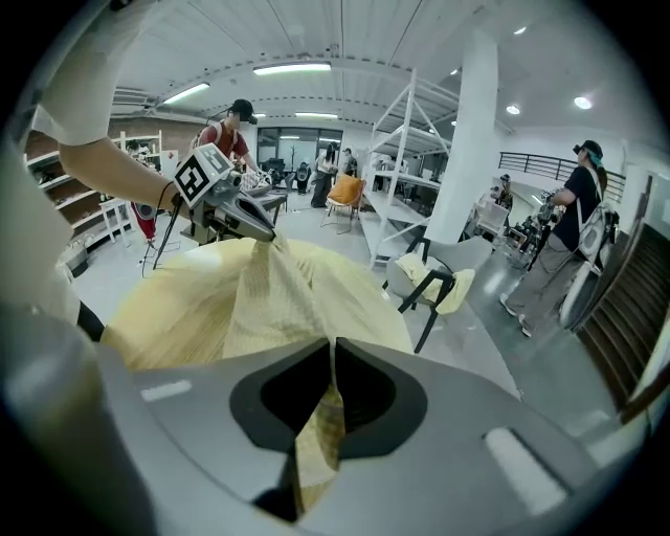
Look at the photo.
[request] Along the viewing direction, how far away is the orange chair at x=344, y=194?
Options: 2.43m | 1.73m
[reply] 2.43m
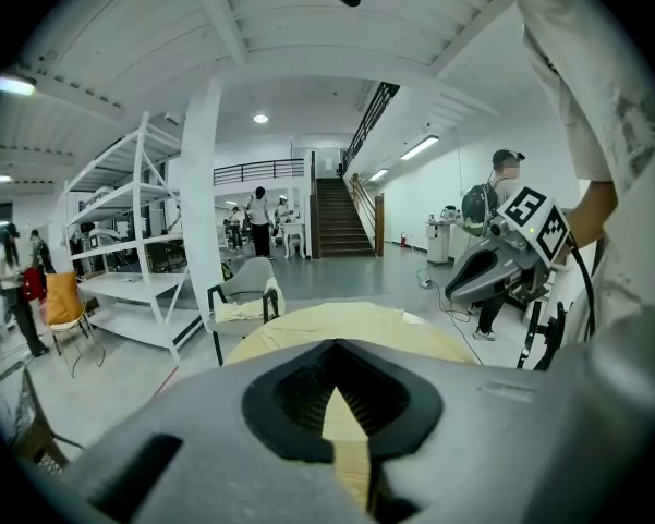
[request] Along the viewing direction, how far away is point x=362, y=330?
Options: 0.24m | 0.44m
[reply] 0.44m
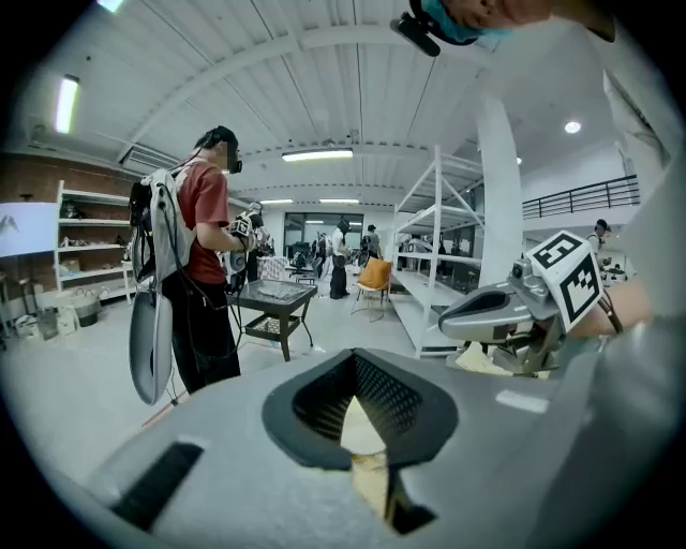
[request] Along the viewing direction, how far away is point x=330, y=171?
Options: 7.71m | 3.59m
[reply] 3.59m
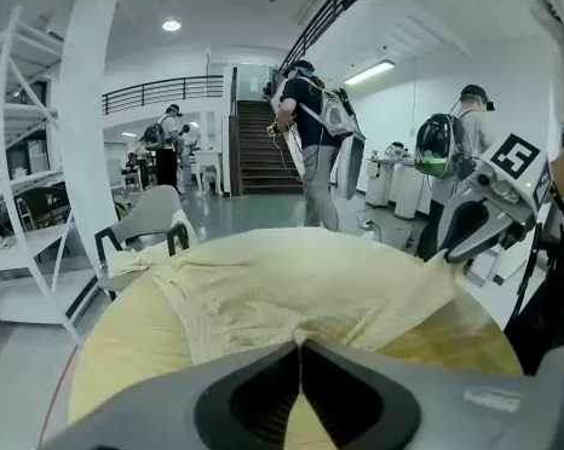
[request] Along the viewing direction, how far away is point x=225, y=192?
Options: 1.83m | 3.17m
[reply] 3.17m
